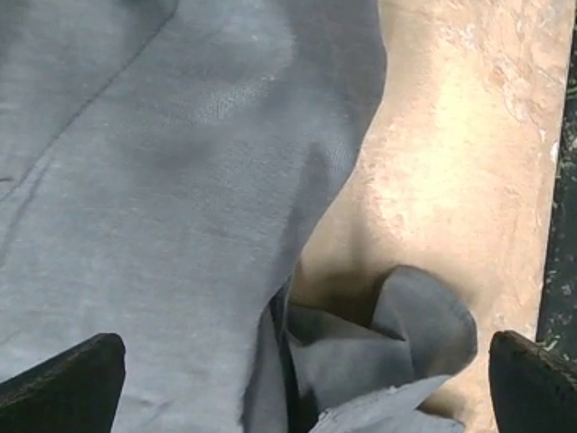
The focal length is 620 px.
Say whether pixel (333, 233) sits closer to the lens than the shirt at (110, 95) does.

Nope.

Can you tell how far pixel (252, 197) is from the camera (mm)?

190 mm.

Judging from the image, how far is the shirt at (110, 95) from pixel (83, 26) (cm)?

2.0 cm.

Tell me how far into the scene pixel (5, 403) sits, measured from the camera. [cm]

10.0 cm.

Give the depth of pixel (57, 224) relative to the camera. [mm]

180 mm.

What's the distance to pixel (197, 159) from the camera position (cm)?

18.2 cm.

